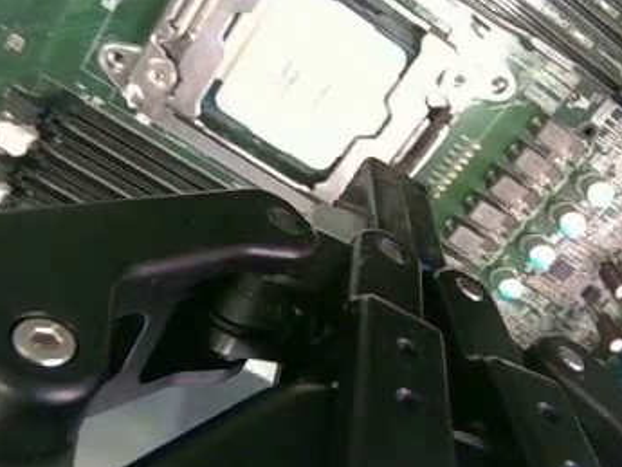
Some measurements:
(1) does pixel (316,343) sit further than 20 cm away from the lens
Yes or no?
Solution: no
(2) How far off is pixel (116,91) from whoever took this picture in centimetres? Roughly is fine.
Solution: 21 cm
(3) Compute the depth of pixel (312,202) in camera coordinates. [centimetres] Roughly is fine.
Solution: 23 cm
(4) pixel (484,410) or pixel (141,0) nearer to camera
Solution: pixel (484,410)
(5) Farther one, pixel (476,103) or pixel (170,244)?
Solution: pixel (476,103)
